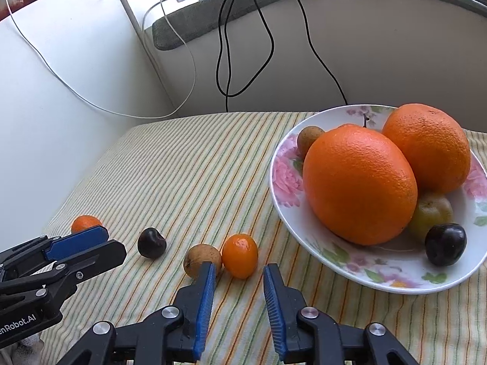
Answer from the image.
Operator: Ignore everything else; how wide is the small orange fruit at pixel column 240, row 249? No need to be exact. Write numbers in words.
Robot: Twenty-three millimetres.
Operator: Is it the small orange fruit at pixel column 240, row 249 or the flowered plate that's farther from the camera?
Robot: The small orange fruit.
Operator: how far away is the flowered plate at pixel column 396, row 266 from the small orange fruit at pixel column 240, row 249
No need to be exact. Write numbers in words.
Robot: Ninety-four millimetres.
